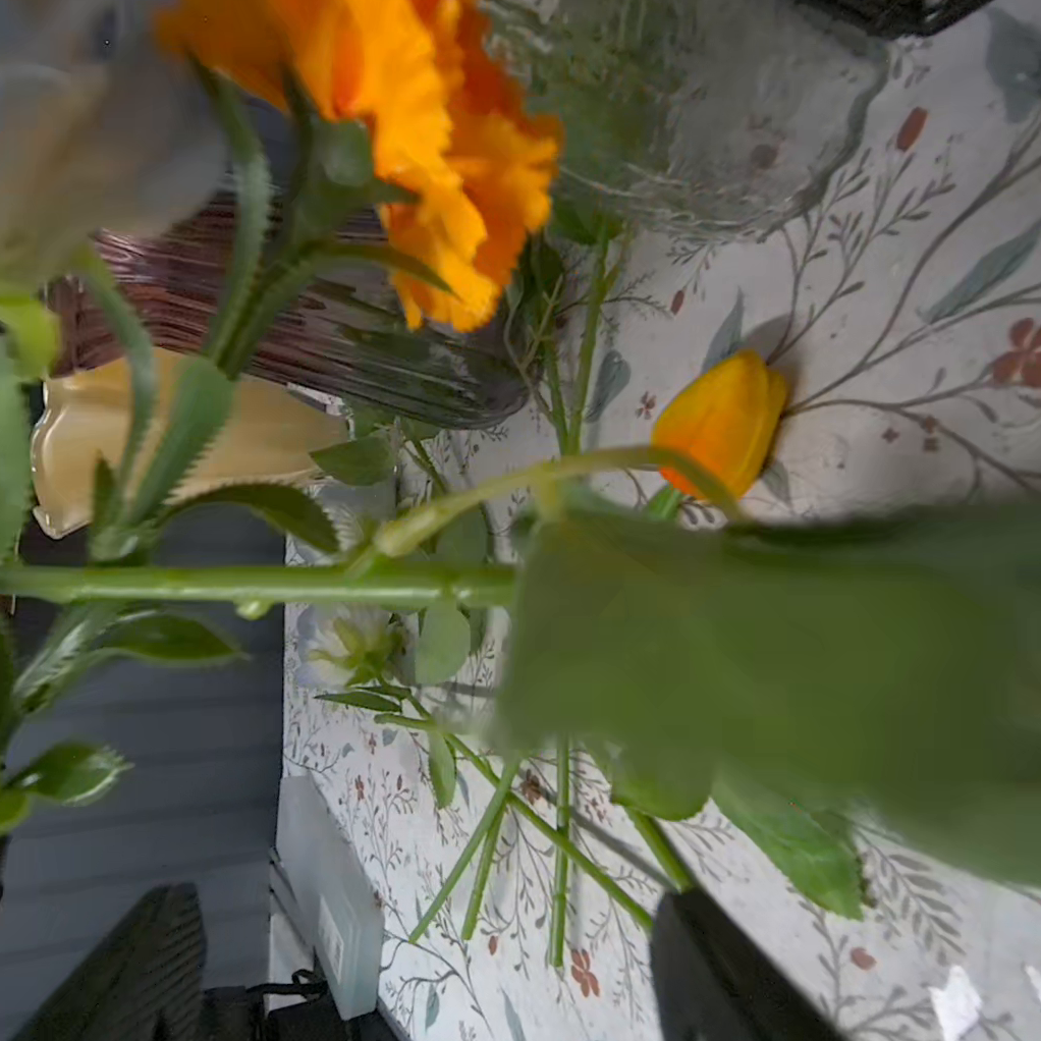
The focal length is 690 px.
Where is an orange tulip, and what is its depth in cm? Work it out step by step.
Location: (716, 424)
Edge pixels: (687, 388), (771, 441)
Apparent size = √((771 − 687)² + (441 − 388)²) = 99 px
Actual size ≈ 3.0 cm
Depth = focal length × actual size ÷ apparent size = 690 × 3.0 ÷ 99 = 20.9 cm
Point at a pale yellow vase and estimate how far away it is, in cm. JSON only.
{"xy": [274, 432], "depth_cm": 46.7}
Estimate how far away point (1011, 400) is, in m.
0.164
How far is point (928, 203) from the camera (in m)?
0.183
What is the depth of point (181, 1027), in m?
0.093
